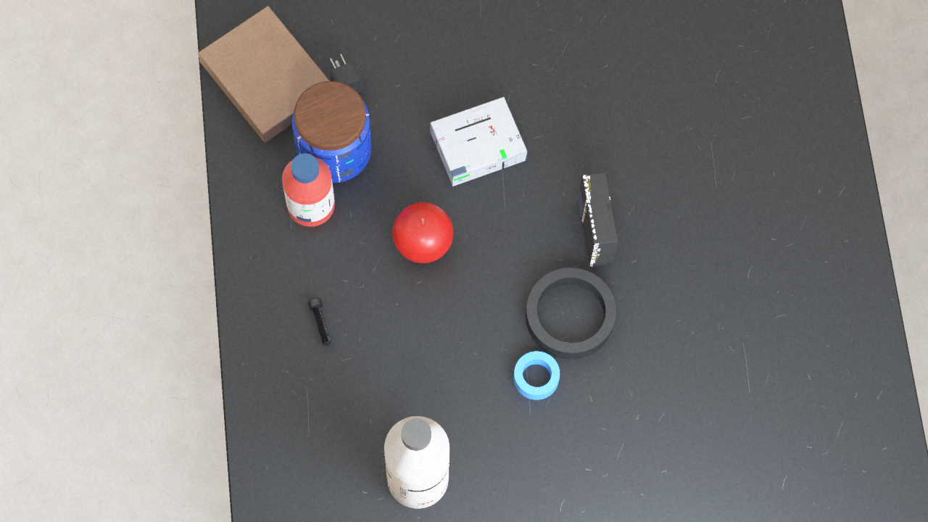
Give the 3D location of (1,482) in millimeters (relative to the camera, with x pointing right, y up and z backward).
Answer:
(-680, -326, -2958)

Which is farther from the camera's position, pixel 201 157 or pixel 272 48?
pixel 201 157

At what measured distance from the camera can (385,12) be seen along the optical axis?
7.750ft

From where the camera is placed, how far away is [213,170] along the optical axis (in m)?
2.292

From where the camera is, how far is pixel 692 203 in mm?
2286

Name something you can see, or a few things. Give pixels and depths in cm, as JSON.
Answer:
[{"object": "bolt", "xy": [320, 320], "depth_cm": 222.0}, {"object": "box", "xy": [262, 71], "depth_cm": 230.5}]

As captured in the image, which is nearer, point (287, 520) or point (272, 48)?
point (287, 520)

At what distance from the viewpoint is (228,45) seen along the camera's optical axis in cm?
231.5

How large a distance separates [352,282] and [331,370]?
0.343ft

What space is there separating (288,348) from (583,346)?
32.6 centimetres

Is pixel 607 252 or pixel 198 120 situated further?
pixel 198 120

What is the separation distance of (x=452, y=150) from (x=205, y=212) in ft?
3.019

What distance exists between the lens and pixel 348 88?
2.214 meters

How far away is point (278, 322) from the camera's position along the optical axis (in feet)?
7.322

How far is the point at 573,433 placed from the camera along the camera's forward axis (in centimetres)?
219.4

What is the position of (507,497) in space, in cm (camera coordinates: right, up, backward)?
(4.7, -25.5, -216.8)

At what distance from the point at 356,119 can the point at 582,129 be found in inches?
10.98

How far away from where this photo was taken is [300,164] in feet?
7.129
